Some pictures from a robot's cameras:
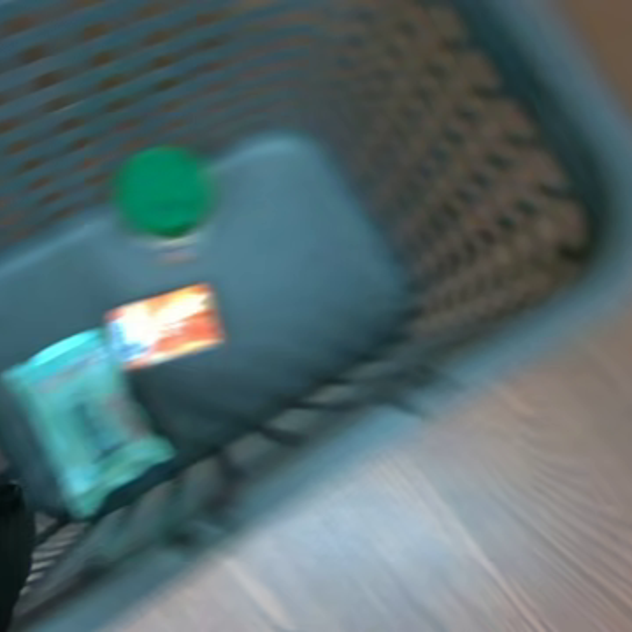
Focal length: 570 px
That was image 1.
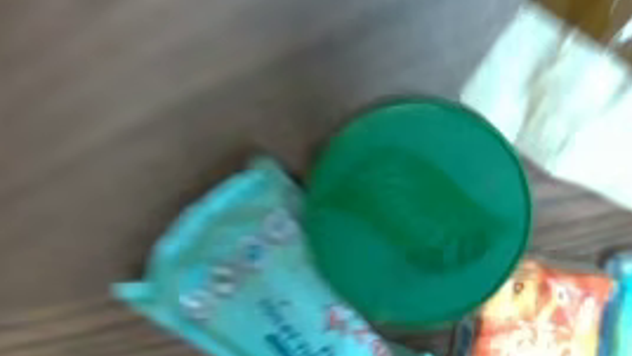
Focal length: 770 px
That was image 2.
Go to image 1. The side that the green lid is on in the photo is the left.
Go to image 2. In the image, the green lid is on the right.
